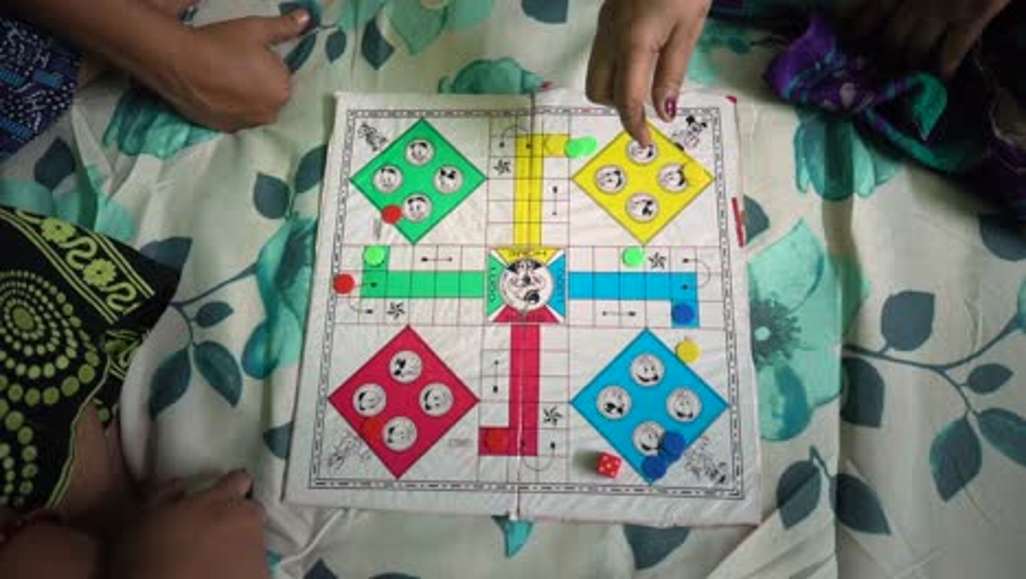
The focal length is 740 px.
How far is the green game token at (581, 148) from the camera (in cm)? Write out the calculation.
Edges: (564, 150), (597, 144)
Physical size ≈ 3.2 cm
Size in the image = √((597 − 564)² + (150 − 144)²) = 34 px
Distance = focal length × physical size / size in the image = 740 × 3.2 / 34 = 69.6 cm
